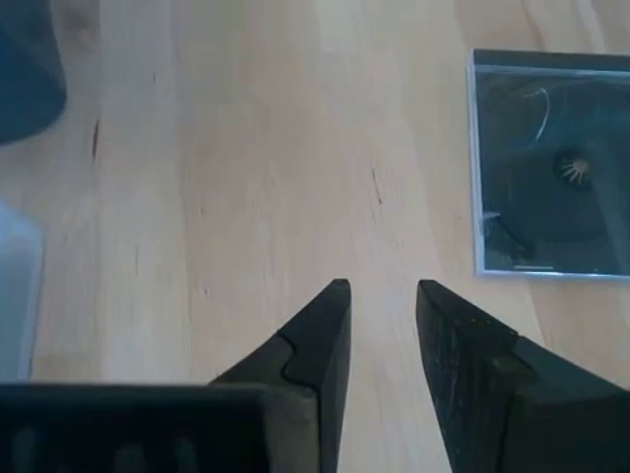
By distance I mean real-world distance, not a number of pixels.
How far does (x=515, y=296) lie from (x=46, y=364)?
10.04 inches

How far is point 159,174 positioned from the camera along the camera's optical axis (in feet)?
0.848

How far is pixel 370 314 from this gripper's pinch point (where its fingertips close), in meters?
0.126

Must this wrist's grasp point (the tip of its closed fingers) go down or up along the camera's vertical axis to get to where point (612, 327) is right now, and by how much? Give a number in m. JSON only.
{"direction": "down", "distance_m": 0.031}

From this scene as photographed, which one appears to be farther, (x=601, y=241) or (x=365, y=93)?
(x=365, y=93)

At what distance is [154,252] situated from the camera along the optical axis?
0.808ft

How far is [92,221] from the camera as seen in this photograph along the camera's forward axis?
25.3 cm

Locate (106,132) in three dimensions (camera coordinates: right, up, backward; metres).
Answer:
(-0.126, 0.064, -0.267)

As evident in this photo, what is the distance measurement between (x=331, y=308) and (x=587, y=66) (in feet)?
0.893

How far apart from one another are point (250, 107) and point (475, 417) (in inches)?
9.28

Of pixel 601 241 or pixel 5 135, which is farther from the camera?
pixel 5 135

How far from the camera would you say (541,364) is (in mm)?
64

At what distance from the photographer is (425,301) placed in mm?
95

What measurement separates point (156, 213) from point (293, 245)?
0.267 feet

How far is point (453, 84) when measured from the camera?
266 mm

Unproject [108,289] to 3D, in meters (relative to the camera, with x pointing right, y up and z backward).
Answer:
(-0.113, -0.029, -0.242)

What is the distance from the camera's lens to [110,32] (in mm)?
286

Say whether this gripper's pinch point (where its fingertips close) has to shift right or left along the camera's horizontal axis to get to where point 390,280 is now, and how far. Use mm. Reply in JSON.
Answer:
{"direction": "right", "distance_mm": 25}

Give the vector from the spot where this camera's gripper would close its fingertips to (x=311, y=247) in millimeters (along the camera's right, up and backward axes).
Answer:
(-19, 12, -135)

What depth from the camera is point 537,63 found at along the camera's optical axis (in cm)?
26.2

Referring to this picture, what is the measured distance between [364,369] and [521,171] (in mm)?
146

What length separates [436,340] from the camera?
0.088m

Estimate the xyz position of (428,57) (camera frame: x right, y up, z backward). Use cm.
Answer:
(7.4, 11.6, -27.2)

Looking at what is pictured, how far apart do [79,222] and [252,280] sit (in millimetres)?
107
